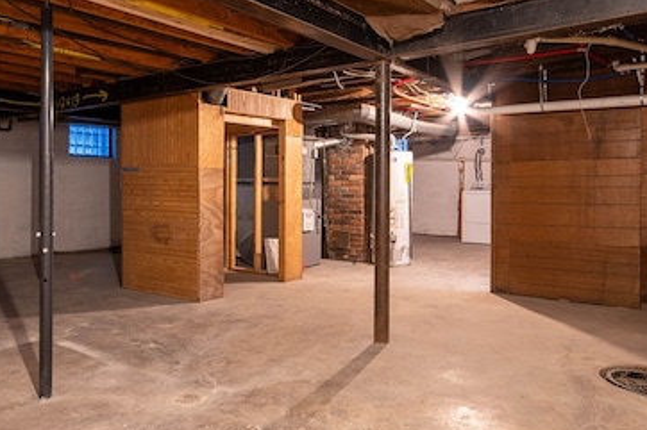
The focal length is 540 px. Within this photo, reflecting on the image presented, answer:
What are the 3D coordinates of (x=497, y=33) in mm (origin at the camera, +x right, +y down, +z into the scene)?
(978, -1034, 3047)

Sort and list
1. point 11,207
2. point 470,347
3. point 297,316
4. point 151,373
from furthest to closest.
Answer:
point 11,207 → point 297,316 → point 470,347 → point 151,373

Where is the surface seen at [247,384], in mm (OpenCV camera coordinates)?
(-396, 864, 2833)

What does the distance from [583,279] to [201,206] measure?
11.1 ft

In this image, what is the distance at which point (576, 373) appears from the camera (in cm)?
311

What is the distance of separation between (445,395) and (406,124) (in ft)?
15.7

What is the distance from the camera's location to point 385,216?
3634mm

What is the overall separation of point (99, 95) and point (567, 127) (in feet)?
14.4

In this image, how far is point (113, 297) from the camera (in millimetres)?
4855

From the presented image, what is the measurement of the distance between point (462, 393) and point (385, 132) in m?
1.65

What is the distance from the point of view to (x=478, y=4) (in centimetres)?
318

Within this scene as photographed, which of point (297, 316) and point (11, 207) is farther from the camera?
point (11, 207)

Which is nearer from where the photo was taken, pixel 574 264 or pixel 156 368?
pixel 156 368

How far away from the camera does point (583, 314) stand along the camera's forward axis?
4453 millimetres

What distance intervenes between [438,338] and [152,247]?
9.13 ft

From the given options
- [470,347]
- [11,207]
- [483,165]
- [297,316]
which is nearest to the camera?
[470,347]

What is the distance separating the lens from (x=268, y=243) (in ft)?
20.1

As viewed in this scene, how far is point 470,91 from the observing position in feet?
17.6

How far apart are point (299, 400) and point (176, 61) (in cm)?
304

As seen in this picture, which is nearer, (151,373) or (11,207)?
(151,373)

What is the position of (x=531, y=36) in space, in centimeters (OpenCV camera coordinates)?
(115, -100, 302)

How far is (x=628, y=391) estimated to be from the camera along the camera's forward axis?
2.86 meters

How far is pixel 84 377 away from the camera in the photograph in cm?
290
